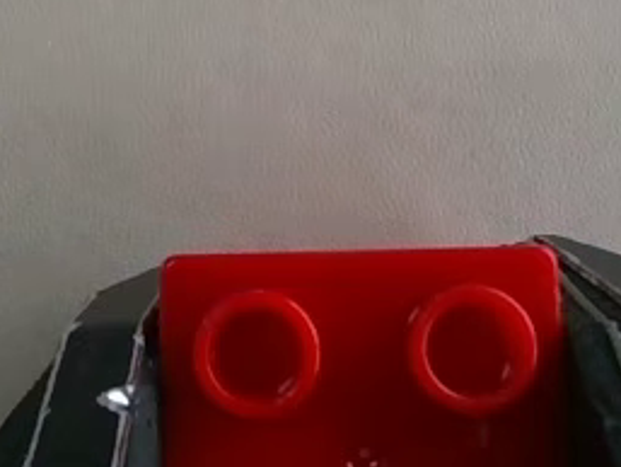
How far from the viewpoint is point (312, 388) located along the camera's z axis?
7.4 centimetres

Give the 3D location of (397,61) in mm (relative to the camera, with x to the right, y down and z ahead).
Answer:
(10, -21, 113)

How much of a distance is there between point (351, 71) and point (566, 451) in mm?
54

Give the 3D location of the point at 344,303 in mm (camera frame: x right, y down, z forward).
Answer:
(3, 6, 77)

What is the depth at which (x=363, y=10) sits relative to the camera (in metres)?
0.114

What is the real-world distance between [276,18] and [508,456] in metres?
0.060

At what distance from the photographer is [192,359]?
74 mm

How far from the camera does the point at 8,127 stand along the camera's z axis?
0.358 feet

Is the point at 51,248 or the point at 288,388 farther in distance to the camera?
the point at 51,248

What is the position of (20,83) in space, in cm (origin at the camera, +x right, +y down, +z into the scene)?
(-3.4, -1.8, 11.0)

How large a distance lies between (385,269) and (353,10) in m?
0.047

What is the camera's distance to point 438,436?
0.247 ft

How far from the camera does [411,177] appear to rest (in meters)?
0.111

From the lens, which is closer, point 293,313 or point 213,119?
point 293,313

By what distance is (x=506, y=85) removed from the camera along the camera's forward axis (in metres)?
0.114

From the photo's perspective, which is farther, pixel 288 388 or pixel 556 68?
pixel 556 68

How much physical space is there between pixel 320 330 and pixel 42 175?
47mm

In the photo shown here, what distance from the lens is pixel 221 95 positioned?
0.364 feet

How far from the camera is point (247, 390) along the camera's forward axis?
0.245 ft
